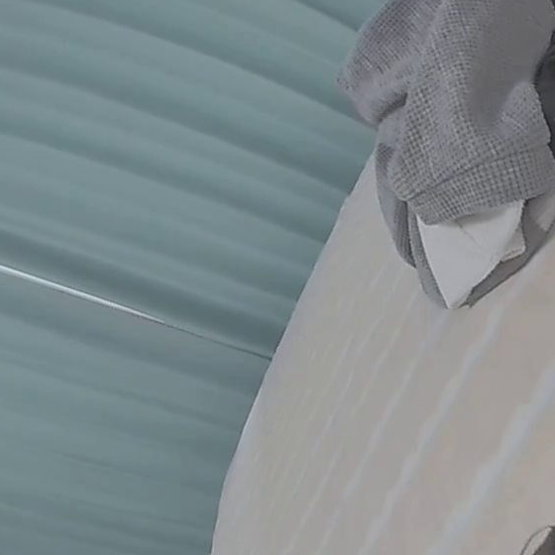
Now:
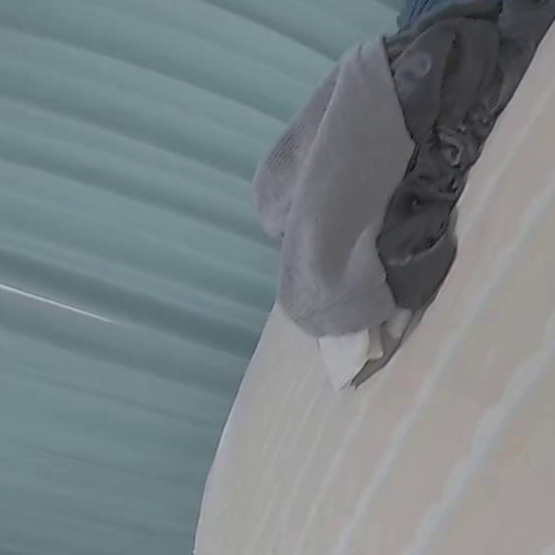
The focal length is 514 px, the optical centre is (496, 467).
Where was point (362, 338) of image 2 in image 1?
[511, 216]
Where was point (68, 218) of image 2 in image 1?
[86, 200]
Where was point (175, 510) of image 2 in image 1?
[190, 515]
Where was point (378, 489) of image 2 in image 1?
[546, 404]
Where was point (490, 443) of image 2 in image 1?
out of view
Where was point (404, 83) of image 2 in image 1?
out of view
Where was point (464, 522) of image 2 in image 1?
out of view
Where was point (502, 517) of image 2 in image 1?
out of view
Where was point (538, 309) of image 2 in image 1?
out of view
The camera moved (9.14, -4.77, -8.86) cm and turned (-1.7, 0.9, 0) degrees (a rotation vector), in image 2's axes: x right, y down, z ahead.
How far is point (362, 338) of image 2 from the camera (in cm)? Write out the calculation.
Match in image 1: (511, 216)
Lens distortion: too large to triangulate
Estimated depth ≈ 33.0 cm
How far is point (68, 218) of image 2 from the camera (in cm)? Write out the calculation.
Match in image 1: (86, 200)
Lens distortion: too large to triangulate
Estimated depth ≈ 114.7 cm
